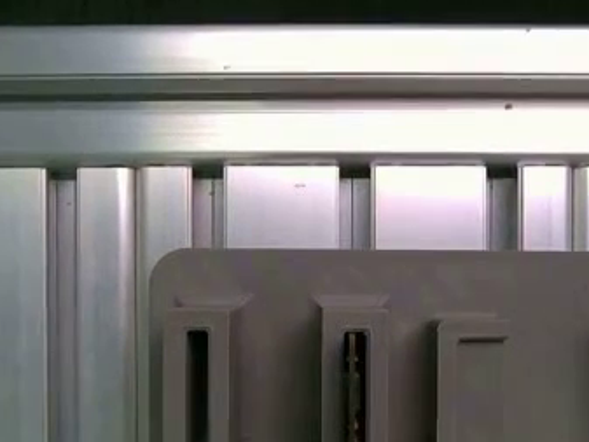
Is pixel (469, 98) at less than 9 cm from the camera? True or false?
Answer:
false
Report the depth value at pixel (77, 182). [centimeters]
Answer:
Somewhere near 18.9 cm.
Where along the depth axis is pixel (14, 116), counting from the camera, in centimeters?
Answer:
Pixel (14, 116) sits about 19.0 cm away.
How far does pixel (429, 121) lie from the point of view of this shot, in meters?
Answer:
It's 0.188 m away.
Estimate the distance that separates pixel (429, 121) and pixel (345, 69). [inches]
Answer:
Approximately 1.0 in.
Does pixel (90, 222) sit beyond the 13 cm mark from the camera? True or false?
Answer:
true
